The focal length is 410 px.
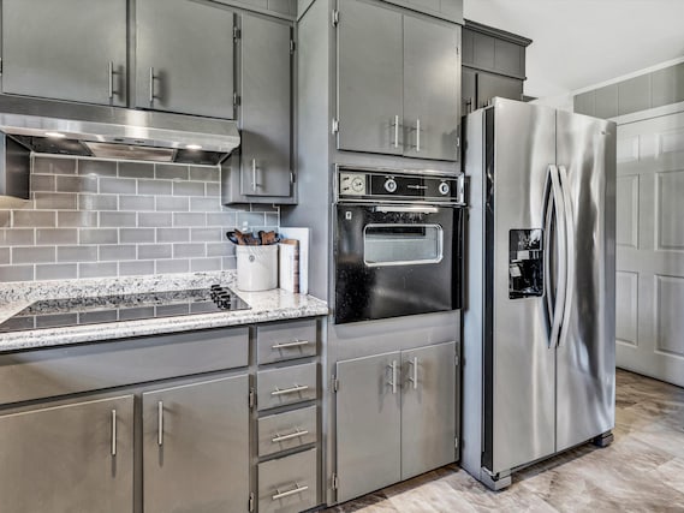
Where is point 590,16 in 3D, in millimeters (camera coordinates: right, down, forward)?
(1585, -1529, 2573)

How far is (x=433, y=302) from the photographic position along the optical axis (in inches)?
79.2

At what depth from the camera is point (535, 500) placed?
1.94 meters

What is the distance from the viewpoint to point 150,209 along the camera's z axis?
2.14 meters

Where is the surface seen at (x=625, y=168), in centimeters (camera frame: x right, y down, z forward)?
(254, -78, 361)

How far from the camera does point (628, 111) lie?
3.57 metres

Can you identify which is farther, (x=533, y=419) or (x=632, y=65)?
(x=632, y=65)

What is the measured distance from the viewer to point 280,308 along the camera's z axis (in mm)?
1740

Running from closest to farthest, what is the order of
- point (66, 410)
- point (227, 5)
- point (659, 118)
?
point (66, 410) < point (227, 5) < point (659, 118)

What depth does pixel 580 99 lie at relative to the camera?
157 inches

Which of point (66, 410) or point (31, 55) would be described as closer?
point (66, 410)

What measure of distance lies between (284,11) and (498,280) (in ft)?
5.68

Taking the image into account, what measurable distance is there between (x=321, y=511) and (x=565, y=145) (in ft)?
7.14

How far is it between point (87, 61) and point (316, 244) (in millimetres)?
1236

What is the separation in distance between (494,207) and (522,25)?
152 cm

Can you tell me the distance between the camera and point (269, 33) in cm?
205

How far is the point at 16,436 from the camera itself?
1.34 m

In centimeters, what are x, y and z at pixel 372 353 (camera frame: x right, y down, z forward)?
(14, 46, 191)

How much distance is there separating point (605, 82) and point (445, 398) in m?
3.42

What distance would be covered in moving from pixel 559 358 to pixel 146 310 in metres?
2.05

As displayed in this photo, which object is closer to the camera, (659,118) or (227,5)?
(227,5)

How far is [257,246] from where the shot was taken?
2185mm

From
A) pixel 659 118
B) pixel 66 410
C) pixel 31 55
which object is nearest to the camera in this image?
pixel 66 410
